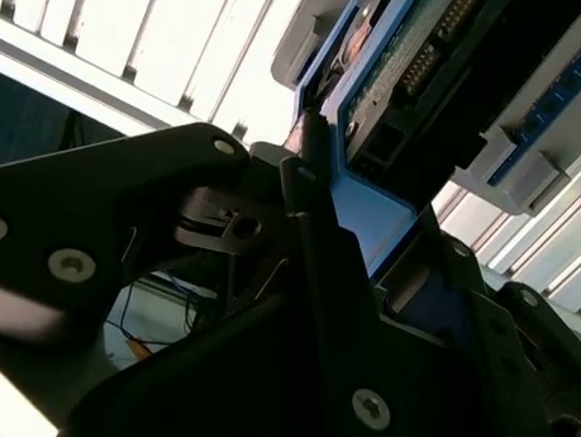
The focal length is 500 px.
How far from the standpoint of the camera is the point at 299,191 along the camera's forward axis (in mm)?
110

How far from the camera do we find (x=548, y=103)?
0.293 meters

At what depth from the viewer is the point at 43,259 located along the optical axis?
72 mm

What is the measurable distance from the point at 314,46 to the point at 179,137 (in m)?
0.205

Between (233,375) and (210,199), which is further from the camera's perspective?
(210,199)

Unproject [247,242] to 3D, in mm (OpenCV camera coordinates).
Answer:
(-9, 5, 113)

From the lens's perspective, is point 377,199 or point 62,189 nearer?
point 62,189

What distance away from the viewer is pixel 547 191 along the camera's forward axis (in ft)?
1.037

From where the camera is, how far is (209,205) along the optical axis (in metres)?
0.109

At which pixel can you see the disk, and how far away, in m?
[446,17], 0.112 m

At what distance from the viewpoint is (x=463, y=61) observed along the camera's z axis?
0.114 m

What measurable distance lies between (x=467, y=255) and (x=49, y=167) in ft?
0.318

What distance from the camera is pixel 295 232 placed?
0.097 meters

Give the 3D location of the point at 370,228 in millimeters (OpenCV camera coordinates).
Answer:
(22, 3, 135)

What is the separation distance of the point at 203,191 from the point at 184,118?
24.8 cm

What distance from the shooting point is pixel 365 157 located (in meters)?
0.131

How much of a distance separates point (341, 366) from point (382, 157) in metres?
0.071

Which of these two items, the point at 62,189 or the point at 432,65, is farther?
the point at 432,65
